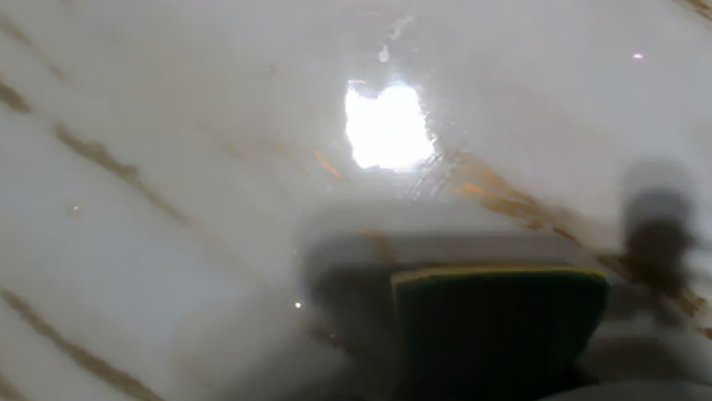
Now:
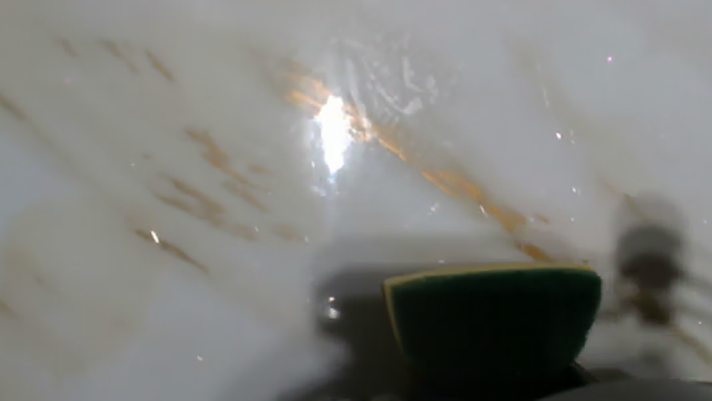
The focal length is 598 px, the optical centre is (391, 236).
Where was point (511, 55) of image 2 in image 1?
[689, 131]
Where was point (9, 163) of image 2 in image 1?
[175, 268]
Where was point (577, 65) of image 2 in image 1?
out of view
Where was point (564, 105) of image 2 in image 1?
out of view
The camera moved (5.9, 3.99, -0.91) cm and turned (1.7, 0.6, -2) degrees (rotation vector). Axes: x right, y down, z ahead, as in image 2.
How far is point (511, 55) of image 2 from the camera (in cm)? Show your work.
Same point in image 1: (689, 131)
Lens distortion: small
With the camera's turn undone = (689, 131) rotated by (-1.7, -0.6, 2) degrees = (683, 160)
Shift in x = 683 - 511 = 172 px
Pixels from centre = 683 - 391 = 292 px
Depth = (focal length * move right - pixels from centre * move ahead) / shift = (598 * 5.9 - 292 * (-0.91)) / 172 = (3528.2 - (-265.72)) / 172 = 3793.92 / 172 = 22.1 cm
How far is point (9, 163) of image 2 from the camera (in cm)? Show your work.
Same point in image 1: (175, 268)
Lens distortion: small
With the camera's turn undone = (175, 268) rotated by (-1.7, -0.6, 2) degrees = (166, 278)
Shift in x = 166 - 9 = 157 px
Pixels from centre = 166 - 391 = -225 px
Depth = (focal length * move right - pixels from centre * move ahead) / shift = (598 * 5.9 - (-225) * (-0.91)) / 157 = (3528.2 - 204.75) / 157 = 3323.45 / 157 = 21.2 cm
